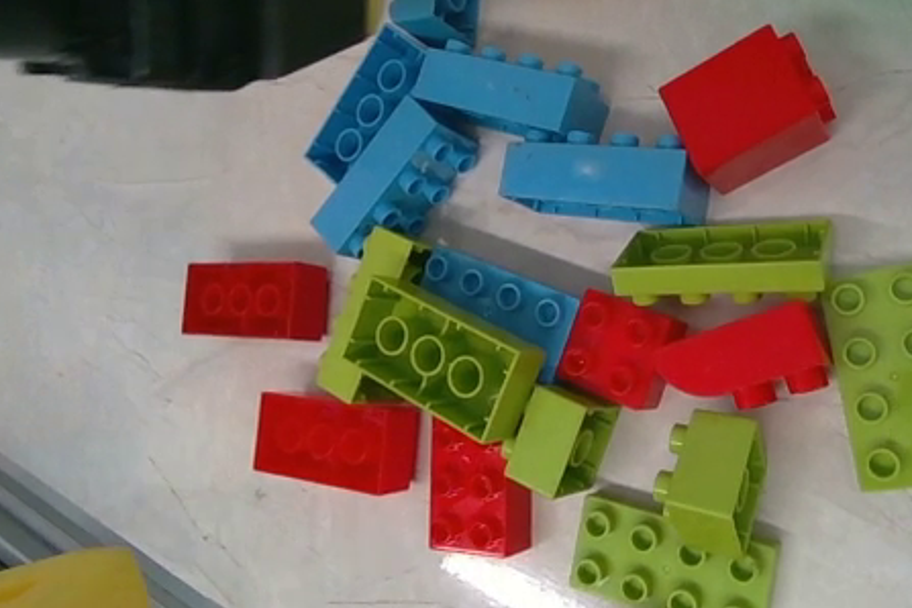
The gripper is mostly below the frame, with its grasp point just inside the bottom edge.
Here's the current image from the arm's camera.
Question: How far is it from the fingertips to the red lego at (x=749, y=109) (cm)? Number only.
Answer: 18.1

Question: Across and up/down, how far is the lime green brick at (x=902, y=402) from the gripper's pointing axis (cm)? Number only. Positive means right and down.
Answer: [10.5, 5.9]

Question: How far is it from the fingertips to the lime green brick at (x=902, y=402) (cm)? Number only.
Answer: 17.3

